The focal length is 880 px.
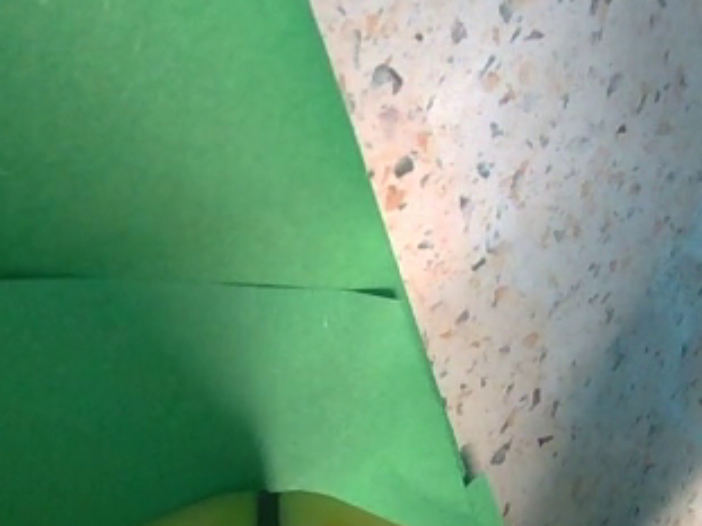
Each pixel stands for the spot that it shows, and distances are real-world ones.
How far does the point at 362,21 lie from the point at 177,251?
2.9cm

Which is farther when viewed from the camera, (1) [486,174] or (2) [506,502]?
(2) [506,502]

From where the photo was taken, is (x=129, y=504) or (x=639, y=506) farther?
(x=639, y=506)

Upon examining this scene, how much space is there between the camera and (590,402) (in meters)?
0.149

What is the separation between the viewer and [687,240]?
15.6 cm

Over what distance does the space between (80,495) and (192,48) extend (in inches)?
1.50

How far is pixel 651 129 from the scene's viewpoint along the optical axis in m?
0.134

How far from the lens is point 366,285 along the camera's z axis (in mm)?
94

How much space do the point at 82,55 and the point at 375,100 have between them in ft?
0.117

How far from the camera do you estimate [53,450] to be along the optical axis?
0.069 metres

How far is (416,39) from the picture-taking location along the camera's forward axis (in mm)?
90

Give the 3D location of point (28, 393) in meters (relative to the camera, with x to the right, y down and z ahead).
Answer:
(-0.025, 0.010, 0.066)

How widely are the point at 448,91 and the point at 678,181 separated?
65 millimetres

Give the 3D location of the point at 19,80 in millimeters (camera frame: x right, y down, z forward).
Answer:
(-23, -13, 58)

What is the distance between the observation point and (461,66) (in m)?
0.097

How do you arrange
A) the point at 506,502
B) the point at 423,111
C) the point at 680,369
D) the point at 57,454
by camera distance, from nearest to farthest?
the point at 57,454
the point at 423,111
the point at 506,502
the point at 680,369

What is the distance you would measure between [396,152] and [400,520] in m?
0.047

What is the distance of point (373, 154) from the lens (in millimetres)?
91

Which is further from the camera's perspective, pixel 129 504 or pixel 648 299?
pixel 648 299

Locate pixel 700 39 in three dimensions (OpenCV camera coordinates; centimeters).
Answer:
(5.3, -3.4, 13.7)

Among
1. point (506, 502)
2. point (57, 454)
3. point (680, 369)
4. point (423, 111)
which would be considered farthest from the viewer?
point (680, 369)

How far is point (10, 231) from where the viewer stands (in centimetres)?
6.1

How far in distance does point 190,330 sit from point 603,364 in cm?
9.0
